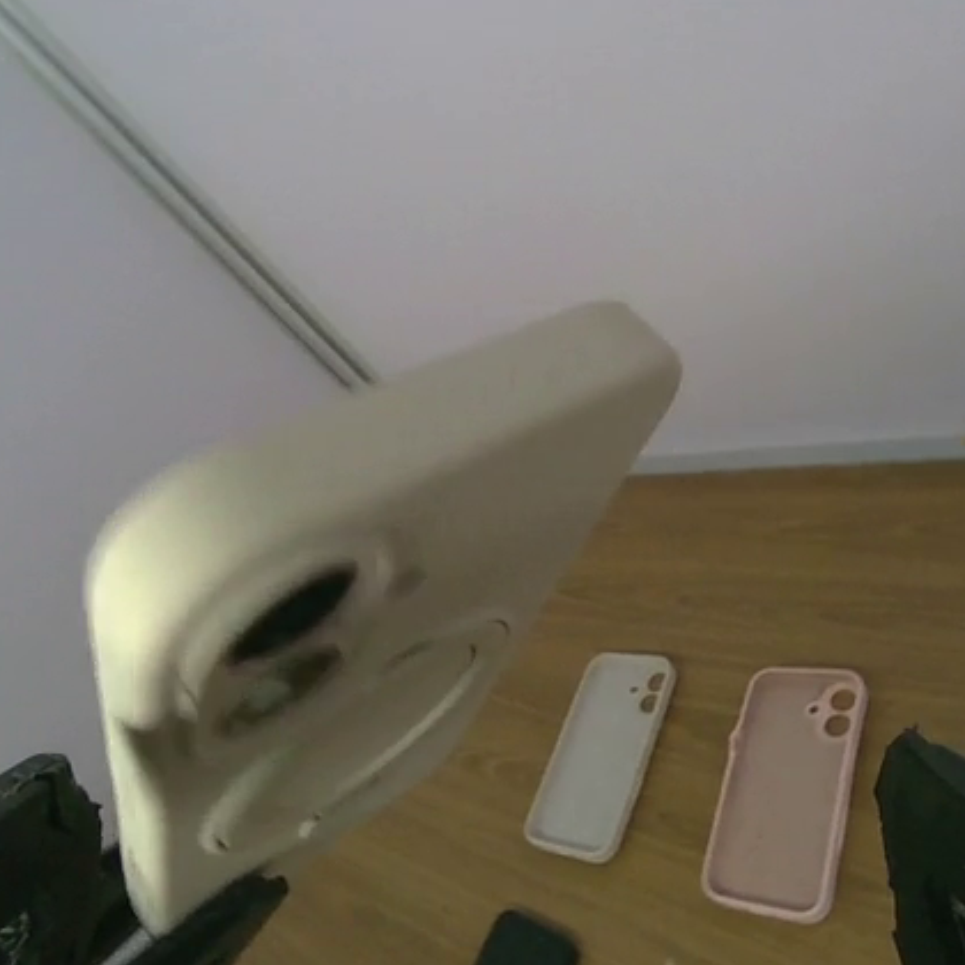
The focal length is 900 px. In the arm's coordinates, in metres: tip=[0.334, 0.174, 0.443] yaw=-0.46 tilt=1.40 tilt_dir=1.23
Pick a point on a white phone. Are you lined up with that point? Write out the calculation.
White phone: at (311, 600)
Spot straight below the gripper: (490, 799)
Error right in the picture ≈ 0.003 m
Error up in the picture ≈ 0.004 m
Picture right, in the arm's axes = (cos(yaw), sin(yaw)) = (cos(-0.46), sin(-0.46)) = (0.896, -0.444)
Picture up, in the arm's axes = (-sin(yaw), cos(yaw)) = (0.444, 0.896)
Move = error right · picture right + error up · picture up = 0.003 · (0.896, -0.444) + 0.004 · (0.444, 0.896) = (0.004, 0.002) m
Target = tip + move = (0.334, 0.174) + (0.004, 0.002) = (0.338, 0.176) m
Length of the move = √(0.004² + 0.002²) = 0.004 m
Lined up (within 0.02 m)? 0.004 < 0.02, so yes
